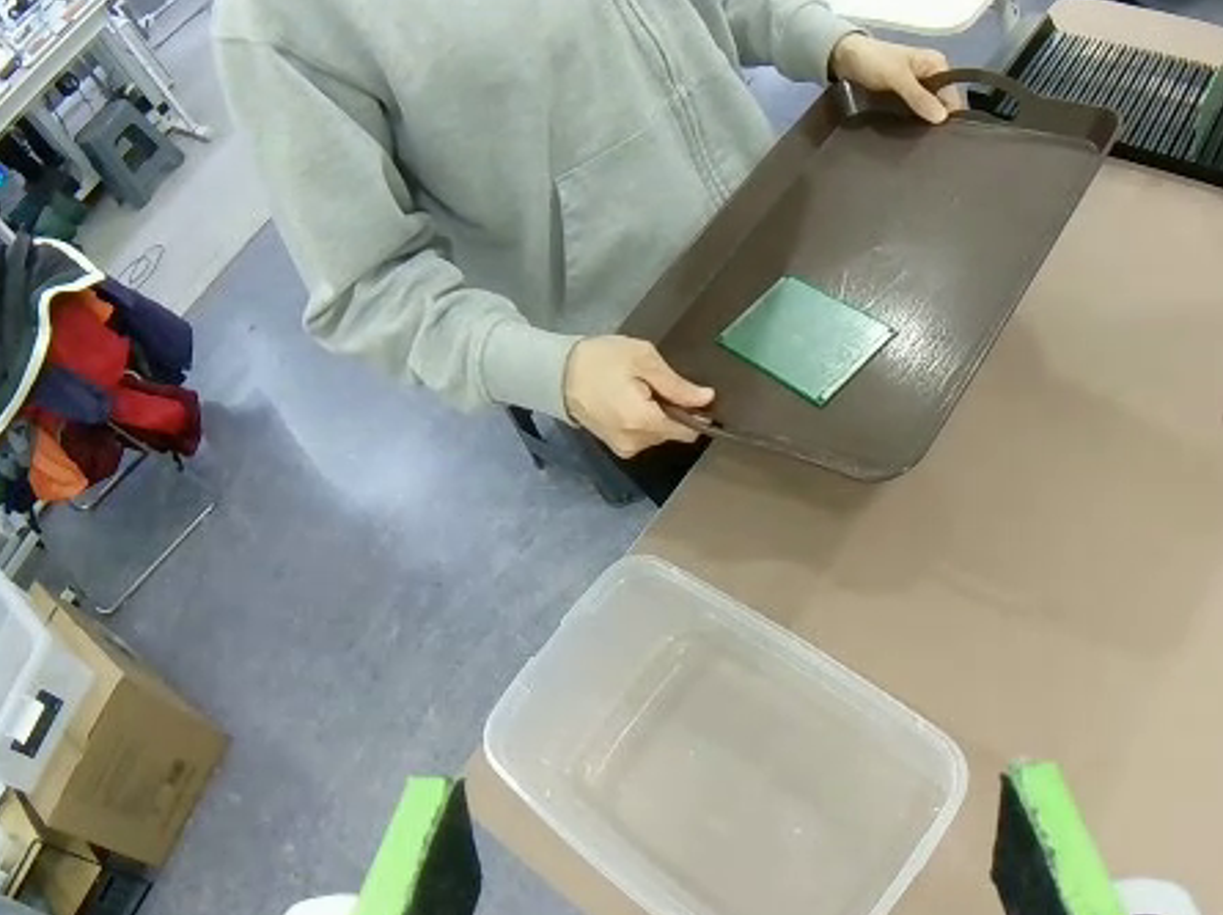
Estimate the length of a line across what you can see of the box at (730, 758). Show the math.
Physical span: about 21.6 cm
Opposite edges: (629, 897), (812, 646)
Apparent span = sqrt((812 - 629)^2 + (897 - 646)^2) = 311 px
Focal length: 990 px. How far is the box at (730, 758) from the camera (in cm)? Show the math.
Distance from the camera = focal length * physical span / apparent span = 990 * 21.6 / 311 = 68.8 cm
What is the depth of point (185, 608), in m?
2.301
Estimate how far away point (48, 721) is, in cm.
162.8
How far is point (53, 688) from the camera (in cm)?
163.7
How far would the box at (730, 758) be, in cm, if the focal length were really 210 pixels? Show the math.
Distance from the camera = focal length * physical span / apparent span = 210 * 21.6 / 311 = 14.6 cm
